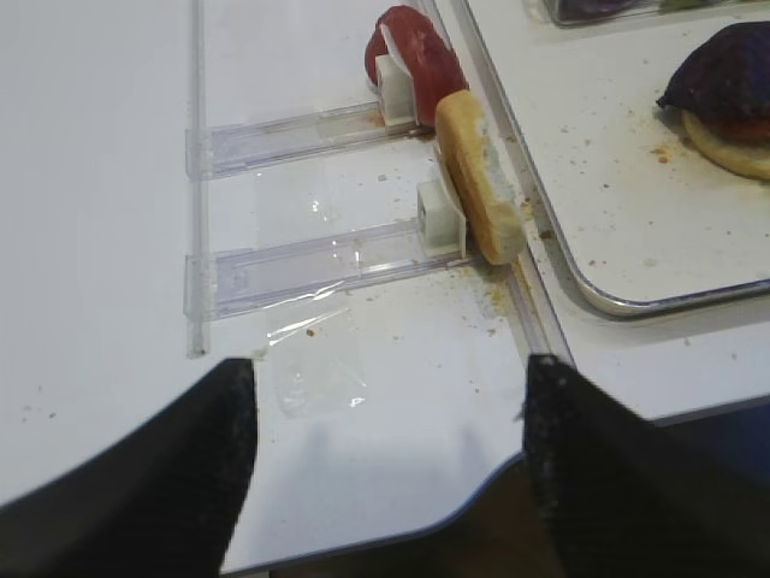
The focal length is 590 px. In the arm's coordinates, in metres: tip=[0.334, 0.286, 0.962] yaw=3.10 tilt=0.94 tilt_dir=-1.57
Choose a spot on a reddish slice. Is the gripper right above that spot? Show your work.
Reddish slice: pixel (431, 63)
Where the gripper would land: (409, 525)
Gap right in the picture ≈ 0.022 m
Gap up in the picture ≈ 0.236 m
Picture right, in the arm's axes = (cos(yaw), sin(yaw)) = (cos(3.10), sin(3.10)) = (-0.999, 0.042)
Picture up, in the arm's axes = (-sin(yaw), cos(yaw)) = (-0.042, -0.999)
Move = gap right · picture right + gap up · picture up = 0.022 · (-0.999, 0.042) + 0.236 · (-0.042, -0.999) = (-0.032, -0.235) m
Goal = tip + move = (0.334, 0.286) + (-0.032, -0.235) = (0.302, 0.051) m
Distance to move = √((-0.032)² + (-0.235)²) = 0.237 m
Lined up (within 0.02 m)? 0.237 ≥ 0.02, so no
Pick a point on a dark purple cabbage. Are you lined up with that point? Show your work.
Dark purple cabbage: pixel (720, 83)
Where the gripper would land: (409, 525)
Gap right in the picture ≈ 0.175 m
Gap up in the picture ≈ 0.209 m
Picture right, in the arm's axes = (cos(yaw), sin(yaw)) = (cos(3.10), sin(3.10)) = (-0.999, 0.042)
Picture up, in the arm's axes = (-sin(yaw), cos(yaw)) = (-0.042, -0.999)
Move = gap right · picture right + gap up · picture up = 0.175 · (-0.999, 0.042) + 0.209 · (-0.042, -0.999) = (-0.184, -0.201) m
Goal = tip + move = (0.334, 0.286) + (-0.184, -0.201) = (0.150, 0.085) m
Distance to move = √((-0.184)² + (-0.201)²) = 0.273 m
Lined up (within 0.02 m)? 0.273 ≥ 0.02, so no
